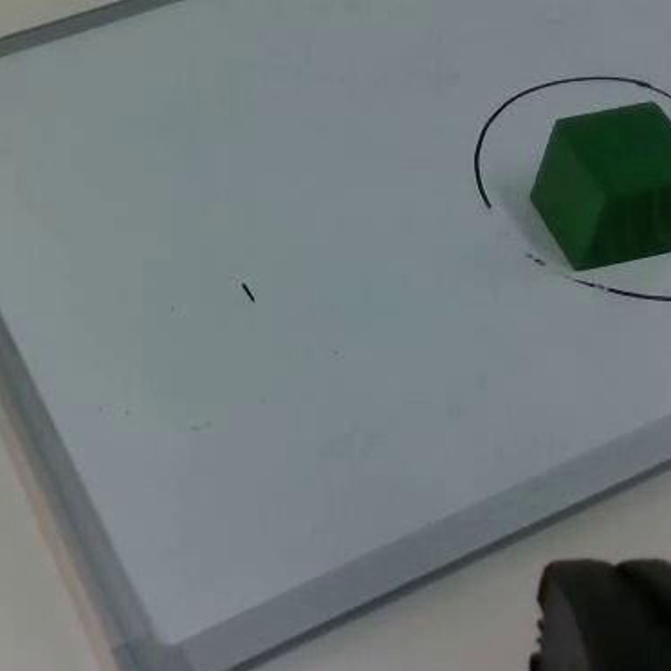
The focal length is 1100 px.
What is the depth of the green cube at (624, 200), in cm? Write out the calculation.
Real size ≈ 6.9 cm
Opposite edges: (606, 110), (636, 259)
Size in pixels = √((636 - 606)² + (259 - 110)²) = 152 px
Distance = focal length × real size / size in pixels = 1100 × 6.9 / 152 = 49.9 cm
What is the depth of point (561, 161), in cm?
50.3
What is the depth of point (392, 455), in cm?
45.1
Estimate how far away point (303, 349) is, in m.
0.49
